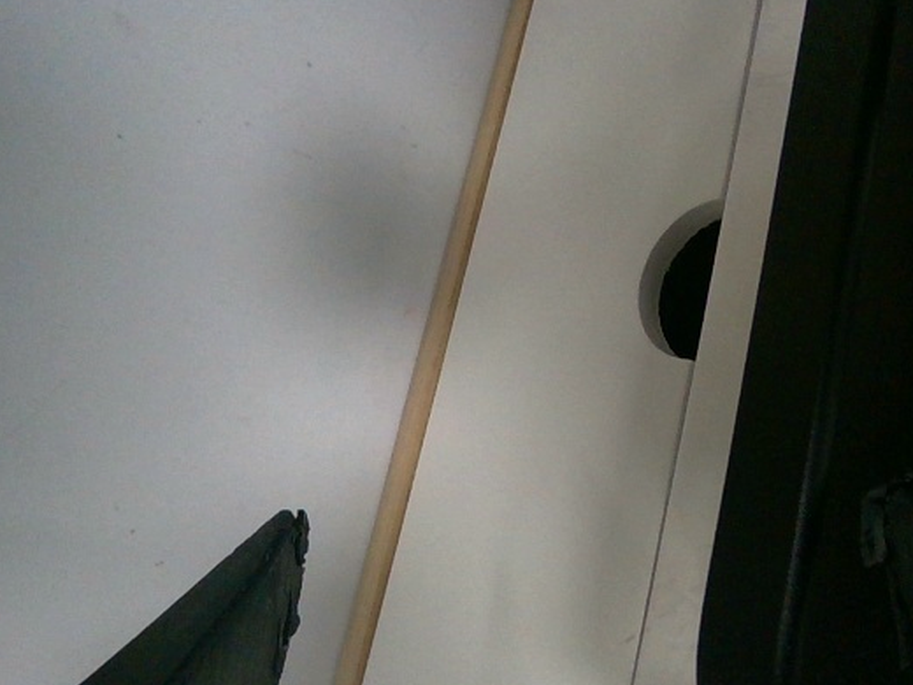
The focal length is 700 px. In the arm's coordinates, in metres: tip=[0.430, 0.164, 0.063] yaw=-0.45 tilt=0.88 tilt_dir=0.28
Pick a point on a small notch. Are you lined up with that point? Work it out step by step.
Small notch: at (689, 288)
Spot straight below the gripper: (200, 434)
Error right in the picture ≈ 0.075 m
Error up in the picture ≈ 0.042 m
Picture right, in the arm's axes = (cos(yaw), sin(yaw)) = (cos(-0.45), sin(-0.45)) = (0.900, -0.435)
Picture up, in the arm's axes = (-sin(yaw), cos(yaw)) = (0.435, 0.900)
Move = error right × picture right + error up × picture up = 0.075 × (0.900, -0.435) + 0.042 × (0.435, 0.900) = (0.086, 0.005) m
New position = tip + move = (0.430, 0.164) + (0.086, 0.005) = (0.516, 0.169) m
Length of the move = √(0.086² + 0.005²) = 0.086 m
Lined up (within 0.02 m)? 0.086 ≥ 0.02, so no
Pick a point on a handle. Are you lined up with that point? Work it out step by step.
Handle: at (838, 369)
Spot straight below the gripper: (200, 434)
Error right in the picture ≈ 0.026 m
Error up in the picture ≈ 0.022 m
Picture right, in the arm's axes = (cos(yaw), sin(yaw)) = (cos(-0.45), sin(-0.45)) = (0.900, -0.435)
Picture up, in the arm's axes = (-sin(yaw), cos(yaw)) = (0.435, 0.900)
Move = error right × picture right + error up × picture up = 0.026 × (0.900, -0.435) + 0.022 × (0.435, 0.900) = (0.033, 0.008) m
New position = tip + move = (0.430, 0.164) + (0.033, 0.008) = (0.463, 0.172) m
Length of the move = √(0.033² + 0.008²) = 0.034 m
Lined up (within 0.02 m)? 0.034 ≥ 0.02, so no
